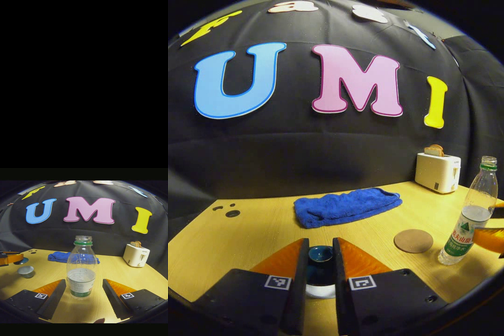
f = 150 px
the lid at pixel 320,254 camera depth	5 inches
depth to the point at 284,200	21 inches
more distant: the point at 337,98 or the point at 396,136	The point at 396,136
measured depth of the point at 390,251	10 inches
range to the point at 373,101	17 inches
